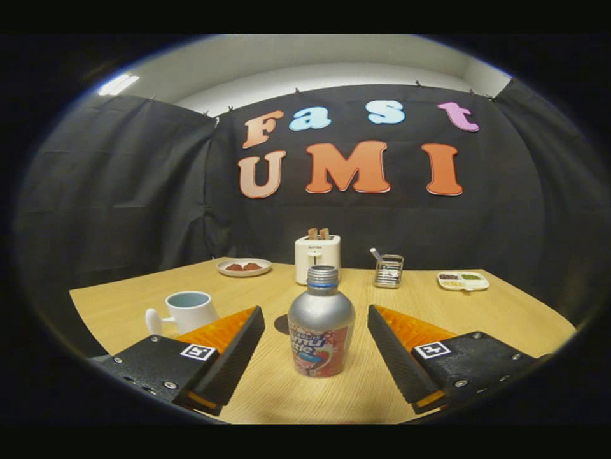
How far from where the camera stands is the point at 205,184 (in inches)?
43.98

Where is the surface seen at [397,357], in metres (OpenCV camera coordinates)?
(0.046, 0.073, 0.078)

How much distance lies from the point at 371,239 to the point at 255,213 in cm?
62.0

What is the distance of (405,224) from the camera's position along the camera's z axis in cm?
83.2

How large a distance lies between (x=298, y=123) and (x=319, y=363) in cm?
113.1

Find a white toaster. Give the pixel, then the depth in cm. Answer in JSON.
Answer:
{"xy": [317, 258], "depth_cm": 62.8}

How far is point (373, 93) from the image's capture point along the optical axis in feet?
2.659

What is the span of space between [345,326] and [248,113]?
4.457 ft

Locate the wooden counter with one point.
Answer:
(495,319)

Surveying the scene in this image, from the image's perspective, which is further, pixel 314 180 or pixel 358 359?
pixel 314 180

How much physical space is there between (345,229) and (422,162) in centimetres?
50.2

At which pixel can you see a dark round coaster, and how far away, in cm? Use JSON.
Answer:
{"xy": [281, 324], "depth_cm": 37.6}

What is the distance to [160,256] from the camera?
0.893m

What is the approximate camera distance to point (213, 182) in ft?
3.624

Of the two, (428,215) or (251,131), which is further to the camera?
(251,131)

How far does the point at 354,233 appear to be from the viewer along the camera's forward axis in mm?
919

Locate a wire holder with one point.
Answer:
(389, 270)

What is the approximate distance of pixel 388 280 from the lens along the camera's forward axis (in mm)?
570

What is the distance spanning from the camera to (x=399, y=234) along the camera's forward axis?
33.30 inches

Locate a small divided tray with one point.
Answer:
[463, 280]

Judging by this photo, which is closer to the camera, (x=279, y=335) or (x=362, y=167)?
(x=279, y=335)

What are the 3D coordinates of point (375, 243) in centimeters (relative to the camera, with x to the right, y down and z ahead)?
(30.9, 6.8, 88.7)

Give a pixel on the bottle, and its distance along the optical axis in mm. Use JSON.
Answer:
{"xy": [321, 330], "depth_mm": 196}
